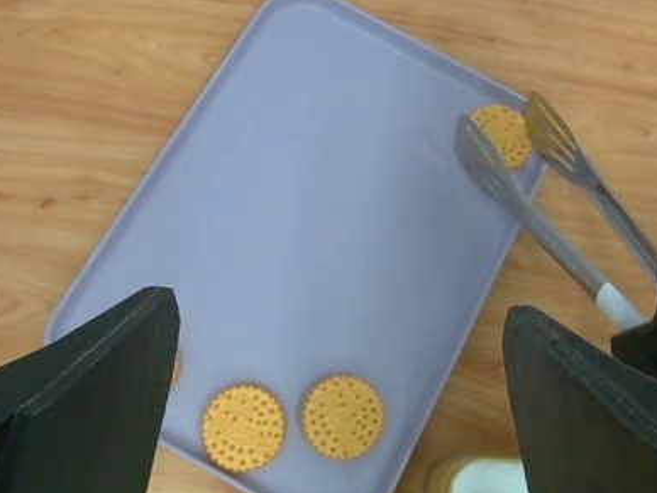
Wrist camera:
<question>Report x, y, z in m for the cookie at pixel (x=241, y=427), relative to the camera, with axes x right, y down, z forward.</question>
<answer>[-0.057, 0.117, 0.415]</answer>
